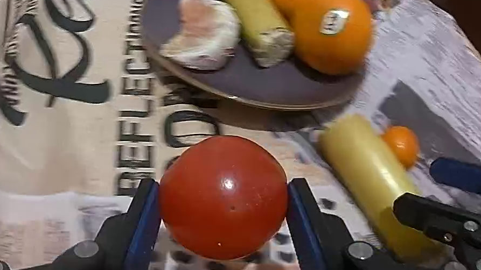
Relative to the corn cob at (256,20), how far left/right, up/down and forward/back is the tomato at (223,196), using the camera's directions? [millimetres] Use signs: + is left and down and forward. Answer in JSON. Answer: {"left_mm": 25, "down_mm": 94, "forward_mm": -146}
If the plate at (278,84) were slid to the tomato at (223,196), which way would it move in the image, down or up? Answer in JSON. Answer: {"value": "down"}
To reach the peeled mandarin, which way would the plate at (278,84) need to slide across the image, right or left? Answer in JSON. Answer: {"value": "left"}
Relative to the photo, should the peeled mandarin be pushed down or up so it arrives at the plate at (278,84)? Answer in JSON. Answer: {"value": "down"}
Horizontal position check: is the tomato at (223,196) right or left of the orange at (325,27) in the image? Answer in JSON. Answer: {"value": "left"}
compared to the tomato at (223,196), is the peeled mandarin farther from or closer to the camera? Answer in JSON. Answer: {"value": "farther"}
